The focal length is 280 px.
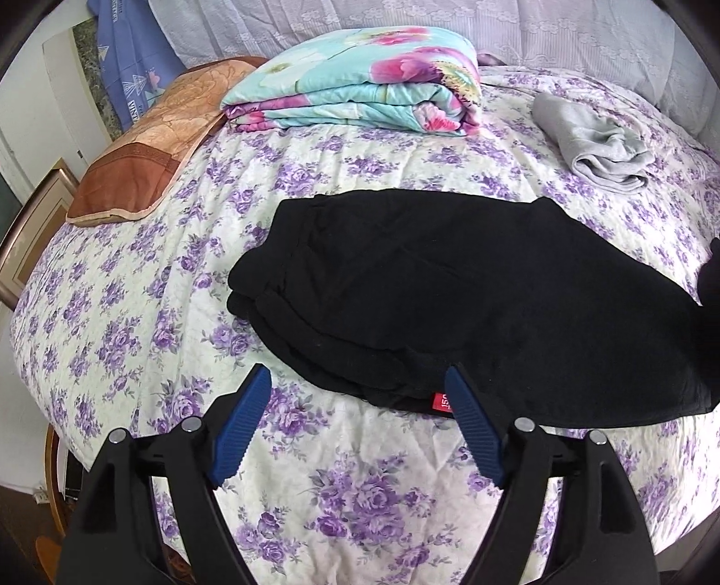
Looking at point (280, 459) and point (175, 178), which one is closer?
point (280, 459)

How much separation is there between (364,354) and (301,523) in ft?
0.425

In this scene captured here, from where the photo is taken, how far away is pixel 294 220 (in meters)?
0.251

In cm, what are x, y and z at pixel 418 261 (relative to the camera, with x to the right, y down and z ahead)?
(4.8, -2.6, 22.6)

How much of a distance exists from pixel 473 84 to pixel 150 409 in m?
0.552

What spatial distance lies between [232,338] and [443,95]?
0.391 metres

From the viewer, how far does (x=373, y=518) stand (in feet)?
0.457

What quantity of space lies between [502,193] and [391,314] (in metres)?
0.214

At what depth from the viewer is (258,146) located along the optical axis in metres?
0.379

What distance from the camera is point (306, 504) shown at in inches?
5.72

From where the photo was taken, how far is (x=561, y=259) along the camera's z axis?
22.4 cm

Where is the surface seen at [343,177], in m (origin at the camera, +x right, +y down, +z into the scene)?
(-0.019, -0.137, 0.314)

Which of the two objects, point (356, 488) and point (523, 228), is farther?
point (523, 228)

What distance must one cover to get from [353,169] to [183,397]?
0.988 feet

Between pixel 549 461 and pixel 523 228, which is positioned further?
pixel 523 228

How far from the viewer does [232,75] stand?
1.572ft

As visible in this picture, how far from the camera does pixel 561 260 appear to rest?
22.4 cm

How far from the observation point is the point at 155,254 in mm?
283

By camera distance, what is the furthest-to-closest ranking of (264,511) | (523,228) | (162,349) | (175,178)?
1. (175,178)
2. (523,228)
3. (162,349)
4. (264,511)

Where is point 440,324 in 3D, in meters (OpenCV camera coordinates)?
(0.058, 0.023, 0.195)

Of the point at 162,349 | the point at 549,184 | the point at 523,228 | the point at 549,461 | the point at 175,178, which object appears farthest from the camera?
the point at 175,178

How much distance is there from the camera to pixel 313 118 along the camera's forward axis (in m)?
0.387

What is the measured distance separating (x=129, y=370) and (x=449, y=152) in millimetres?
454
